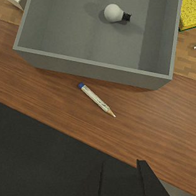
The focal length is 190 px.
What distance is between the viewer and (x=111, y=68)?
28.5 centimetres

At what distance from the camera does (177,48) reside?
1.237ft

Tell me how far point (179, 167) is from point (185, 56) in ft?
0.71

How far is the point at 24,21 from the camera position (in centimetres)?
29.9

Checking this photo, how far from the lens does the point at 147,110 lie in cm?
36.2

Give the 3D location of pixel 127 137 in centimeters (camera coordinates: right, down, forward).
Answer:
(5.6, 7.3, 35.6)

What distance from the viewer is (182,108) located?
0.36 m

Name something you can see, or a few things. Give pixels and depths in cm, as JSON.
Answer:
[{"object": "bin", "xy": [90, 35], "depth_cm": 38.2}, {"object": "pencil", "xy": [95, 98], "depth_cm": 35.8}, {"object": "bulb", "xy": [116, 14], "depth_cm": 35.6}]

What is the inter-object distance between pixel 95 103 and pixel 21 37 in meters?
0.17

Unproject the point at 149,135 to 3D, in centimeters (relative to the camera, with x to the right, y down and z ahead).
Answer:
(9.6, 7.0, 35.5)

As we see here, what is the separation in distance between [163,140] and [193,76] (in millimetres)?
141

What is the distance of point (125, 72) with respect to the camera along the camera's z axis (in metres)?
0.29

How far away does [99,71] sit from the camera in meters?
0.31

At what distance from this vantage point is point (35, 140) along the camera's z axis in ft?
3.14

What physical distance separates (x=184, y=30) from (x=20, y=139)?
0.86 metres
